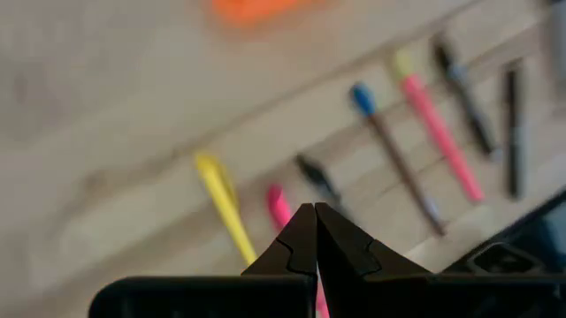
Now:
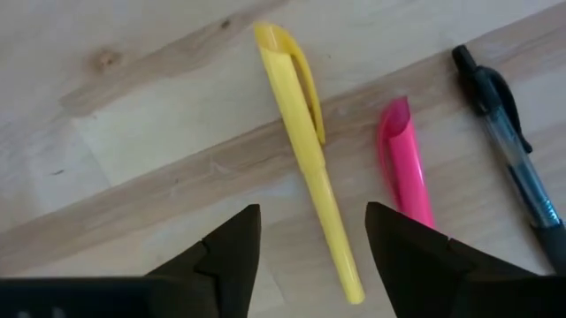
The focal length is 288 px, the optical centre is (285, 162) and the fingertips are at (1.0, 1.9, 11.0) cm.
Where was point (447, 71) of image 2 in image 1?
[296, 165]
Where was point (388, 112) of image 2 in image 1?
[270, 190]
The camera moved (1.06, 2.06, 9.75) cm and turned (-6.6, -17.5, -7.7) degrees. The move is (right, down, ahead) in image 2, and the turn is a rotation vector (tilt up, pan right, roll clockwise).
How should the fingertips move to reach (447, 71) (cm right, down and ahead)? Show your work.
Match in image 1: (296, 165)
Lens distortion: small
Without the rotation = (296, 165) rotated by (6.6, 17.5, 7.7) degrees = (390, 138)
Shift in y = 138 - 71 = 67 px
Pixels from centre = 138 - 162 = -24 px
Depth = (focal length × move down - pixels from centre × move ahead) / shift = (288 × 2.06 - (-24) × 9.75) / 67 = (593.28 - (-234)) / 67 = 827.28 / 67 = 12.3 cm
Right of the camera = (x - centre x) × depth / focal length = (447 - 285) × 12.3 / 288 = 6.9 cm
Down from the camera = (y - centre y) × depth / focal length = (71 - 162) × 12.3 / 288 = -3.9 cm
Offset = (right, down, depth) - fingertips = (6.9, -3.9, 12.3) - (1.0, 1.9, 11.0) = (5.9, -5.8, 1.3) cm
Between the fingers? no
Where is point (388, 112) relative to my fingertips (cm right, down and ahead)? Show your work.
Match in image 1: (270, 190)
Lens distortion: small
Without the rotation = (270, 190) rotated by (6.6, 17.5, 7.7) degrees = (358, 161)
Shift in y = 161 - 112 = 49 px
Pixels from centre = 161 - 162 = -1 px
Depth = (focal length × move down - pixels from centre × move ahead) / shift = (288 × 2.06 - (-1) × 9.75) / 49 = (593.28 - (-9.75)) / 49 = 603.03 / 49 = 12.3 cm
Right of the camera = (x - centre x) × depth / focal length = (388 - 285) × 12.3 / 288 = 4.4 cm
Down from the camera = (y - centre y) × depth / focal length = (112 - 162) × 12.3 / 288 = -2.1 cm
Offset = (right, down, depth) - fingertips = (4.4, -2.1, 12.3) - (1.0, 1.9, 11.0) = (3.4, -4.0, 1.3) cm
Between the fingers? no
